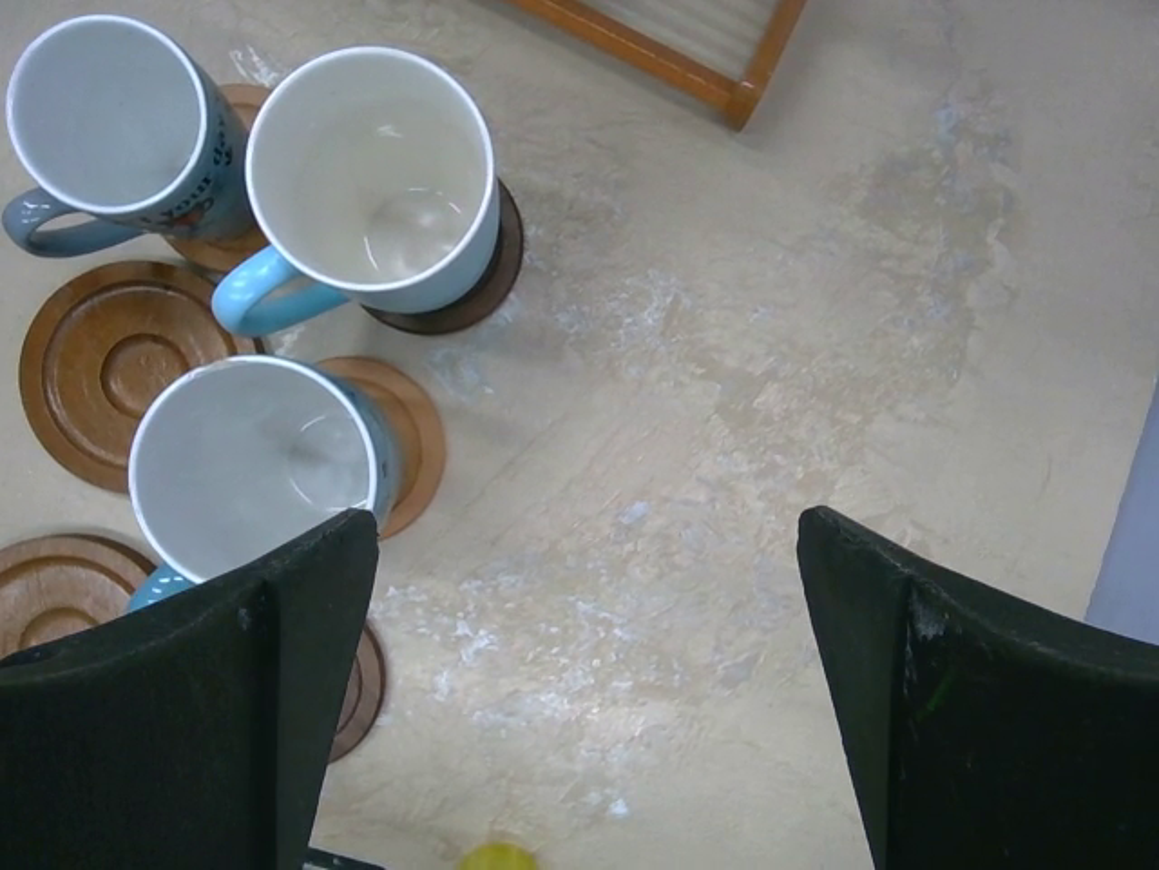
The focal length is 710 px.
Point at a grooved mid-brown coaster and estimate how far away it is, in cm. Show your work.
Pixel: (127, 327)
Endpoints: (42, 442), (198, 278)
Size in pixels = √((198 − 42)² + (442 − 278)²) = 226 px
True size ≈ 10.5 cm
Depth = focal length × true size / size in pixels = 710 × 10.5 / 226 = 33.0 cm
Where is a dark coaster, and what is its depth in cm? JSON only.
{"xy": [368, 678], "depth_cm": 34.2}
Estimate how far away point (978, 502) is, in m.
0.368
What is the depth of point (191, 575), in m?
0.235
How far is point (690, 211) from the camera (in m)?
0.356
